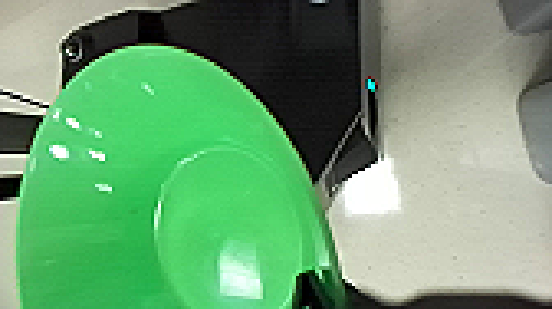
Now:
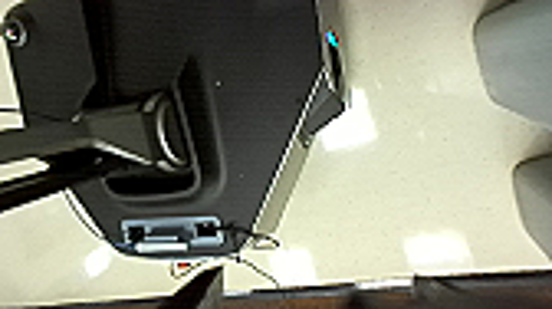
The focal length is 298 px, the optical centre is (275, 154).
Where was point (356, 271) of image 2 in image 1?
out of view
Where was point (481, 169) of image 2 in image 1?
[524, 251]
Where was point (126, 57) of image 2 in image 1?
hidden
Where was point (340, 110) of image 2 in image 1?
[372, 160]
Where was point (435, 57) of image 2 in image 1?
[475, 123]
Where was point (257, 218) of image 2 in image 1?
hidden
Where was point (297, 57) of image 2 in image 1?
[335, 98]
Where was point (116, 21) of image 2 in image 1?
hidden
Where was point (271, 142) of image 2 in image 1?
hidden
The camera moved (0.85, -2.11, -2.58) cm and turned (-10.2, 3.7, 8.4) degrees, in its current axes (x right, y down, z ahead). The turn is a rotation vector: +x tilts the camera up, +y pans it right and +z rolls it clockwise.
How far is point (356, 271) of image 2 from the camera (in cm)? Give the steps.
In image 1: out of view, so can't triangulate
Estimated depth ~ 83.6 cm
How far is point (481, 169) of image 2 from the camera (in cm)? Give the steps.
In image 1: (524, 251)
Lens distortion: small
With the camera's turn undone = (524, 251) rotated by (10.2, -3.7, -8.4) degrees = (493, 159)
Shift in x = 493 - 481 = 12 px
Pixels from centre = 493 - 275 = 218 px
Depth = (focal length * move right - pixels from centre * move ahead) / shift = (298 * 0.85 - 218 * (-2.58)) / 12 = (253.3 - (-562.44)) / 12 = 815.74 / 12 = 68.0 cm
